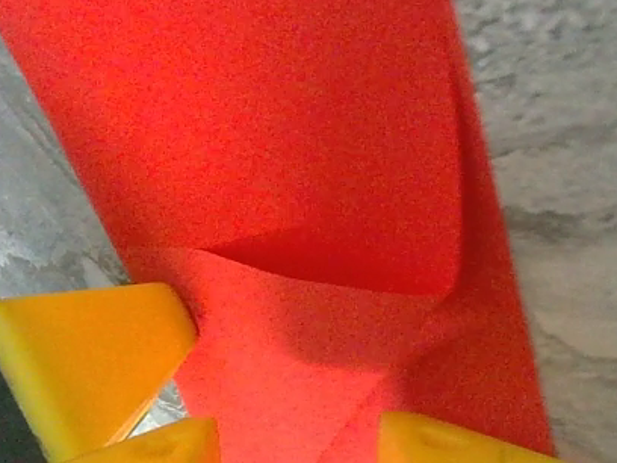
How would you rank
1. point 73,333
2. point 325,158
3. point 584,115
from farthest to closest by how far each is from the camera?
1. point 73,333
2. point 325,158
3. point 584,115

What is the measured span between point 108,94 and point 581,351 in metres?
0.091

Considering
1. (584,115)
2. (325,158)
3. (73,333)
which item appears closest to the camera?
(584,115)

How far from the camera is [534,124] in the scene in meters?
0.061

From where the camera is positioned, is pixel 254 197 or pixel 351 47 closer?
pixel 351 47

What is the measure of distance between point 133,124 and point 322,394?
6.2 centimetres

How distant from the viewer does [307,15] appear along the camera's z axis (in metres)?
0.073

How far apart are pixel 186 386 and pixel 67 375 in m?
0.052

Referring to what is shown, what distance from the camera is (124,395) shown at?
0.355ft

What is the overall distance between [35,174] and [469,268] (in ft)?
0.403

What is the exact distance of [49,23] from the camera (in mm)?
112

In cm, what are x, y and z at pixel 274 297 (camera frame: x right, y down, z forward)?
(-0.6, 1.2, 10.6)

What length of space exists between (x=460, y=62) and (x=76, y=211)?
0.114m

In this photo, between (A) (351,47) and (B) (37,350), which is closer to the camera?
(A) (351,47)

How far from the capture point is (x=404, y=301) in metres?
0.086

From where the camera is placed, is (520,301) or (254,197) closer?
(520,301)

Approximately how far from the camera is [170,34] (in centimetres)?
9.1

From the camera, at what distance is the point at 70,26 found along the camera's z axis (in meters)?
0.108

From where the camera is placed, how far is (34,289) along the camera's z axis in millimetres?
203

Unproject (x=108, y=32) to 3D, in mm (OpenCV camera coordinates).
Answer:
(-35, -35, 101)

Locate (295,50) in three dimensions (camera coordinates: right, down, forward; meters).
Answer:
(-0.002, -0.024, 0.077)

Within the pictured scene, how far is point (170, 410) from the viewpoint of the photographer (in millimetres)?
171

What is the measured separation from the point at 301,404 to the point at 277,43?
0.072 metres
